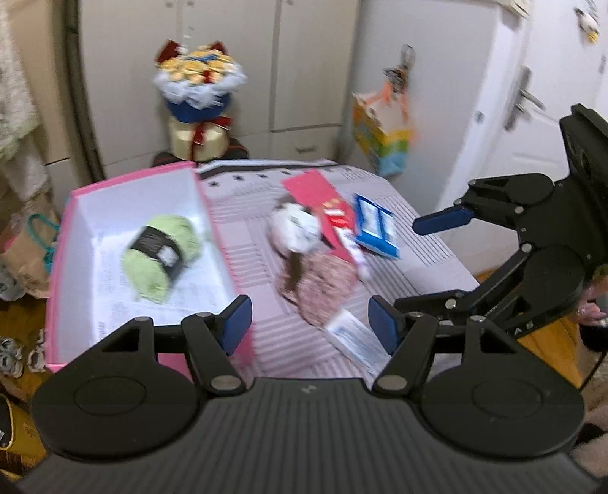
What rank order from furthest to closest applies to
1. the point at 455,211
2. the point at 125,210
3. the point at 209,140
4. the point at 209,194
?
1. the point at 209,140
2. the point at 209,194
3. the point at 125,210
4. the point at 455,211

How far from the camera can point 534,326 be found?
10.7cm

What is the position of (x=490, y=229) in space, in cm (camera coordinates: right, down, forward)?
(79.8, -2.4, 104.5)

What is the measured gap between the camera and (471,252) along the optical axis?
112.0 centimetres

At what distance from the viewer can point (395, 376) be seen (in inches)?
2.40

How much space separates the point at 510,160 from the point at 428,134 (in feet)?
1.097

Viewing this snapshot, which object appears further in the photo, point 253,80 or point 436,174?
point 253,80

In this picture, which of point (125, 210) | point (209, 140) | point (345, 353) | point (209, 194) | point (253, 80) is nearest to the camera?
point (345, 353)

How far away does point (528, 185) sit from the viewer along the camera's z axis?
0.555ft

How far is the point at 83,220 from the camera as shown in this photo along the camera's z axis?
345mm

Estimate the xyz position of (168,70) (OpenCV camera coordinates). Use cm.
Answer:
(-37.2, -44.1, 60.4)

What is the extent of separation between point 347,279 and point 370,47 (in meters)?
1.038

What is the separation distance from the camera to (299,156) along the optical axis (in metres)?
1.284

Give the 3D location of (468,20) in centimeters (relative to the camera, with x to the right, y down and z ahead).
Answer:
(44.7, -59.1, 51.3)

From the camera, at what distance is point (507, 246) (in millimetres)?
1238

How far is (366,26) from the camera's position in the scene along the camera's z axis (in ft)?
3.063

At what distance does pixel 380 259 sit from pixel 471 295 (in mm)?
310

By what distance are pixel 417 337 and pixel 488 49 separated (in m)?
0.793

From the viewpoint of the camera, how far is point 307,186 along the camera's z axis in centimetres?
48.8

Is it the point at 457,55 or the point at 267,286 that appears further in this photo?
the point at 457,55

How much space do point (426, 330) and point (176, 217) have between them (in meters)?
0.355

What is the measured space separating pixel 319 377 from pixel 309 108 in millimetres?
1097

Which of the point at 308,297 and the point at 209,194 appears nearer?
the point at 308,297
